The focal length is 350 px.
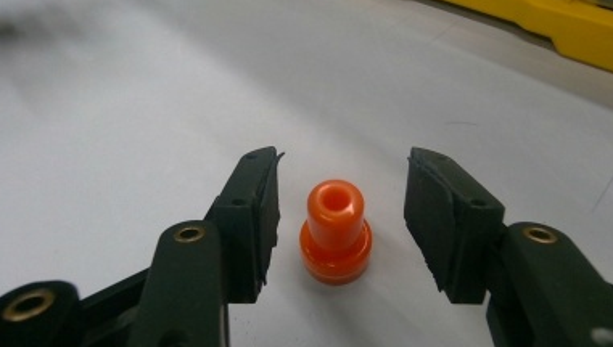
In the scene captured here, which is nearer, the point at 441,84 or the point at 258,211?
the point at 258,211

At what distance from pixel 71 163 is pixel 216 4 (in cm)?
17.5

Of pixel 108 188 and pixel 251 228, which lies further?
pixel 108 188

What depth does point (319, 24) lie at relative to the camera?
0.819 feet

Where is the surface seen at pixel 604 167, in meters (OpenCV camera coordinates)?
(0.132, -0.002, 0.150)

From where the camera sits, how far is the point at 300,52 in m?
0.23

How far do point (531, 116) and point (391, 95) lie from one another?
0.07 m

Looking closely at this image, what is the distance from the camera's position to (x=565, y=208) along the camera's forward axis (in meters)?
0.14

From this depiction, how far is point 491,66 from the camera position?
0.664ft

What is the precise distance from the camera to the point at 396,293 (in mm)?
125

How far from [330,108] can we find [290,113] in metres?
0.02

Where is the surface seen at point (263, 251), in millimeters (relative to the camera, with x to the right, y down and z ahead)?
(-10, 18, 80)

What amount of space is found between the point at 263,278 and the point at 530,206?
0.12 metres

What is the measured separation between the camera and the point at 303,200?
0.15m

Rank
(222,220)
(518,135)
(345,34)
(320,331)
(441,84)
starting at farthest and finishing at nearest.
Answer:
(345,34), (441,84), (518,135), (320,331), (222,220)

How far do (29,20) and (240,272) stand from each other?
336 mm

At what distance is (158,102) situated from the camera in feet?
0.68

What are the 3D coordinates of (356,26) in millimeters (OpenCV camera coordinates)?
(35, -104, 244)

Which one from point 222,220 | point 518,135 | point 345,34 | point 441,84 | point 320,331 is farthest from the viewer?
point 345,34

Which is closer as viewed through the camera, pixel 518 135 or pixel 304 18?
pixel 518 135

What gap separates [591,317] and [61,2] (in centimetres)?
40.3

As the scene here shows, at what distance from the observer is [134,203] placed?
0.16m

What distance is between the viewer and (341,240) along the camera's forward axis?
0.345 ft
